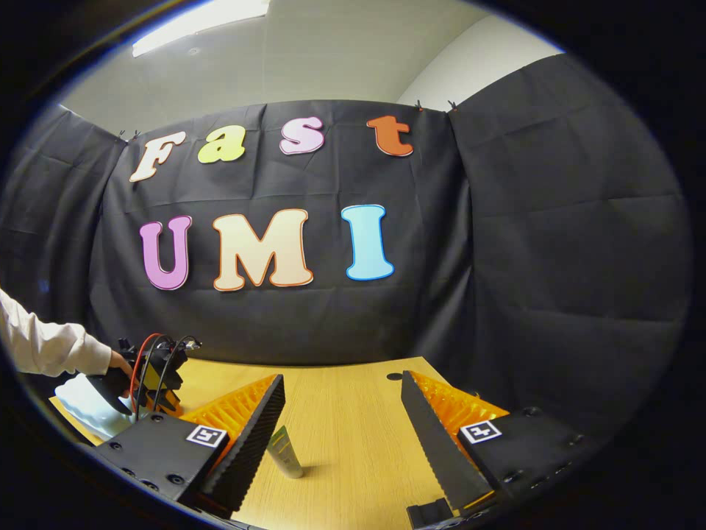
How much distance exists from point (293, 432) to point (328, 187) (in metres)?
0.92

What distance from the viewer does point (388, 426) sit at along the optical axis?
445mm

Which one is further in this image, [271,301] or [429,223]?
[429,223]

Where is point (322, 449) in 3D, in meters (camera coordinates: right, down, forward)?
(-0.061, 0.450, 0.358)

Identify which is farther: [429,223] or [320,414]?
[429,223]

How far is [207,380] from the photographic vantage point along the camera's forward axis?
0.61m

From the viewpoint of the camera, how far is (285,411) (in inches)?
19.99

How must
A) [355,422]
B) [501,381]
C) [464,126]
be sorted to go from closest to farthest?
[355,422]
[501,381]
[464,126]

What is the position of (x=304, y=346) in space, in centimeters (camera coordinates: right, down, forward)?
(-17.7, 33.6, 80.5)

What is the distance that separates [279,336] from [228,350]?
226 mm

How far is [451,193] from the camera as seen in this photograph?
36.79 inches

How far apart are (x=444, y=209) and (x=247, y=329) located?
3.096ft

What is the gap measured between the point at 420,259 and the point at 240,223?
69.1 cm

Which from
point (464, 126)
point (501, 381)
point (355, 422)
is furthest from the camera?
point (464, 126)

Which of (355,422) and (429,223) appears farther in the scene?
(429,223)

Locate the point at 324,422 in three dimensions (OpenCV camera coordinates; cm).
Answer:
(-6.7, 44.7, 46.9)

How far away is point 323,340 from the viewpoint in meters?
0.82

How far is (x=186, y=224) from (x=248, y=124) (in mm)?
606

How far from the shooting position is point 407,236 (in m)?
0.88

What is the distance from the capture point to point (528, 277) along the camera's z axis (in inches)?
26.07

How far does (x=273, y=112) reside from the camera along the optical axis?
2.867 ft

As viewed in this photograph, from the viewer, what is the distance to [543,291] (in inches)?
23.51

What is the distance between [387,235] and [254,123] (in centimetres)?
85.4
